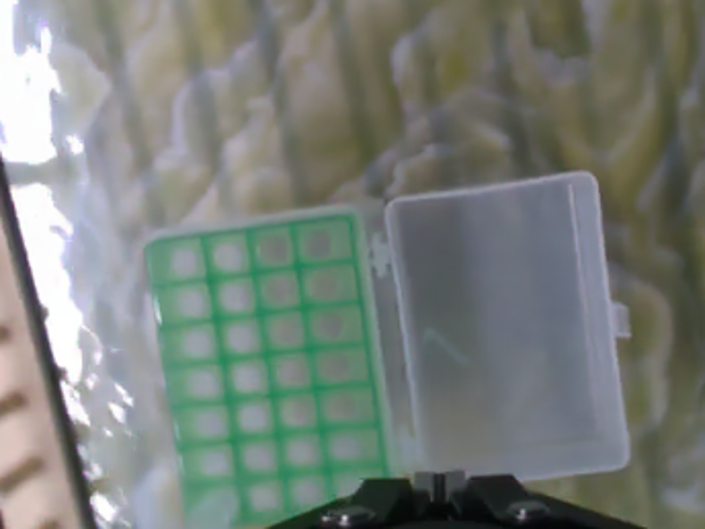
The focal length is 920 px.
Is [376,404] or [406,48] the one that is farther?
[406,48]

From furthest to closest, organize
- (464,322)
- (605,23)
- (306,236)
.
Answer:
(464,322), (605,23), (306,236)

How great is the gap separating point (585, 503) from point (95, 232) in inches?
12.06

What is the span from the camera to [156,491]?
538 millimetres

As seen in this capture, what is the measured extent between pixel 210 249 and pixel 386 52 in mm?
170

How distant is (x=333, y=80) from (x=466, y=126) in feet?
0.245

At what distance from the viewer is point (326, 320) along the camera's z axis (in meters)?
0.373

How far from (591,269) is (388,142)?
12.8 centimetres

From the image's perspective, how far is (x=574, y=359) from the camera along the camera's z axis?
495 mm

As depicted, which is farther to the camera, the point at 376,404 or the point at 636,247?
the point at 636,247

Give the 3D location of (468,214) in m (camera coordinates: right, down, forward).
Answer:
(0.062, -0.027, 0.490)

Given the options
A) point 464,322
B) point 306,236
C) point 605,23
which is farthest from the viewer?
point 464,322

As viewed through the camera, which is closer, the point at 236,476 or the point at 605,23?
the point at 236,476

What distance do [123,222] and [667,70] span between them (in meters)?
0.302

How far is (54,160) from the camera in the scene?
0.520 m

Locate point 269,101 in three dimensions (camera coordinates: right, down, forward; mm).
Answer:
(-44, -87, 499)

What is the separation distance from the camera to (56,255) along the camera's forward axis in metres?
0.527

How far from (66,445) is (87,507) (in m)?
0.036

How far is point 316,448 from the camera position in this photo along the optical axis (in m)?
0.382

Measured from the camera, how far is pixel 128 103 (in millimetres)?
510

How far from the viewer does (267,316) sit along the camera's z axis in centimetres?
37.6

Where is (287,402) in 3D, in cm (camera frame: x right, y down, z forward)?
(-2.6, 5.6, 38.0)

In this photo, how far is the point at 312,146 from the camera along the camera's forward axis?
0.499 metres
